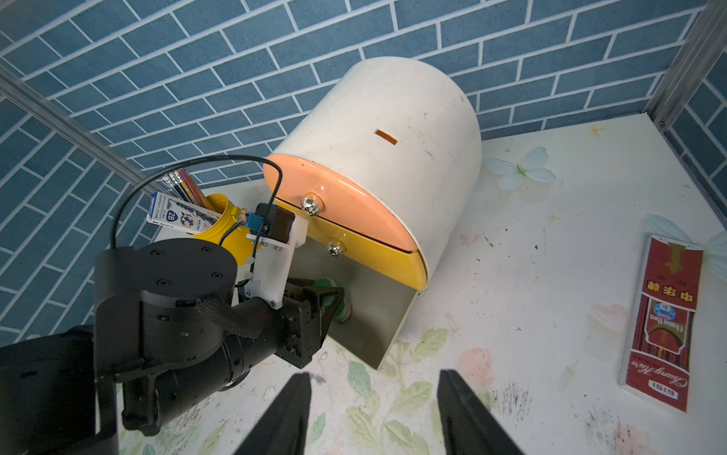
Question: Given the surface at (433, 397) and the surface at (89, 45), return the one closer to the camera. Answer in JSON.
Answer: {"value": "surface at (433, 397)"}

Question: Given the surface at (562, 438) and the surface at (576, 211), return the one farther from the camera. Answer in JSON.
Answer: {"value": "surface at (576, 211)"}

Question: Checking: how far is the surface at (241, 117) from the surface at (89, 45)? Report lengths in inches. Answer in JSON.
Answer: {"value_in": 10.1}

Question: I'd like the distance from the camera to the surface at (195, 398). Report lengths in inches. Answer in JSON.
Answer: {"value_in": 7.3}

Question: Give an estimate of the distance between the surface at (576, 211) and the surface at (433, 397). Report lengths in inches. Answer in JSON.
Answer: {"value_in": 13.6}

Question: What's the z-distance of the surface at (659, 201) from the camera? Report lengths in inches. Answer in JSON.
Answer: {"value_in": 14.8}

